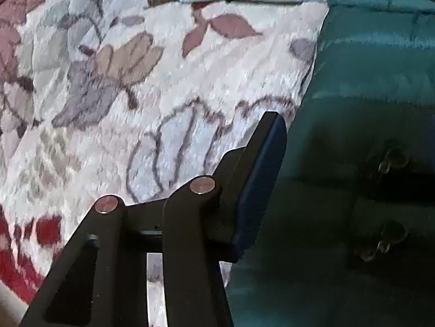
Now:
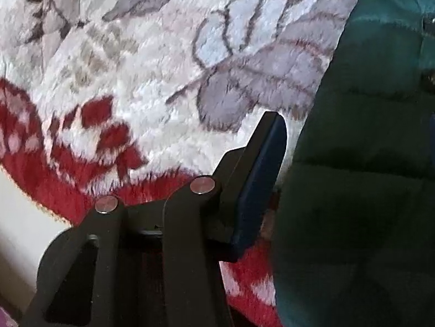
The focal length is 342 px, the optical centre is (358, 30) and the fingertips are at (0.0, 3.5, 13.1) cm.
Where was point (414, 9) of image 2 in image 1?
[349, 159]
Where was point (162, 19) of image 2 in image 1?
[101, 136]
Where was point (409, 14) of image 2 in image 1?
[343, 168]
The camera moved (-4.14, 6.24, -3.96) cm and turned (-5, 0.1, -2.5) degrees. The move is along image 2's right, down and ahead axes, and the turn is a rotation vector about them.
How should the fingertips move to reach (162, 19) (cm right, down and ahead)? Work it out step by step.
Match in image 1: (101, 136)
Lens distortion: too large to triangulate
Depth ≈ 23.7 cm
Right of the camera ≈ -15.4 cm
Down from the camera ≈ -0.9 cm
Offset = (right, down, depth) - fingertips = (-15.4, -0.9, 23.7) - (0.0, 3.5, 13.1) = (-15.4, -4.4, 10.6) cm
Would the fingertips close on that exact spot? no
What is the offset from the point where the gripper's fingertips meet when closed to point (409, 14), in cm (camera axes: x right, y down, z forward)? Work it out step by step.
Match in image 1: (343, 168)
Lens distortion: small
With the camera's turn undone = (343, 168) rotated by (5, -0.1, 2.5) degrees = (338, 134)
Shift in y = 134 - 14 = 120 px
Pixels from centre = 134 - 30 = 104 px
Depth = (focal length · move down - pixels from centre · move ahead) / shift = (342 · 6.24 - 104 · (-3.96)) / 120 = (2134.08 - (-411.84)) / 120 = 2545.92 / 120 = 21.2 cm
Right of the camera = (x - centre x) · depth / focal length = (409 - 358) · 21.2 / 342 = 3.2 cm
Down from the camera = (y - centre y) · depth / focal length = (14 - 30) · 21.2 / 342 = -1.0 cm
Offset = (right, down, depth) - fingertips = (3.2, -1.0, 21.2) - (0.0, 3.5, 13.1) = (3.2, -4.5, 8.1) cm
Would the fingertips close on that exact spot? no
